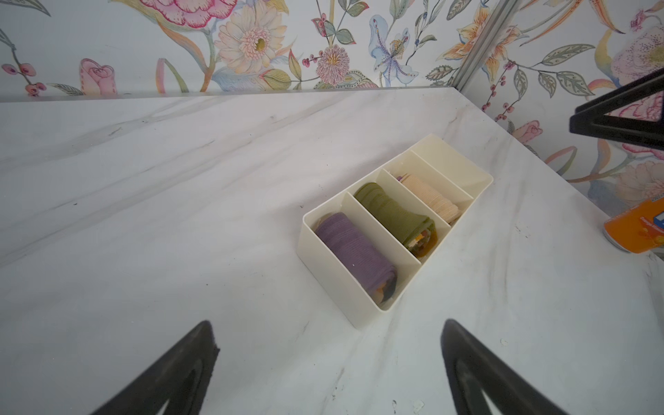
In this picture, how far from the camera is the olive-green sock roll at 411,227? Looks like 0.271m.
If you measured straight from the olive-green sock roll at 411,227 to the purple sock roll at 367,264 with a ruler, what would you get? I'd say 0.071m.
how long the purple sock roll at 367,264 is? Best guess, 0.088m.
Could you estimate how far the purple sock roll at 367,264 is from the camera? Roughly 0.242m from the viewpoint.
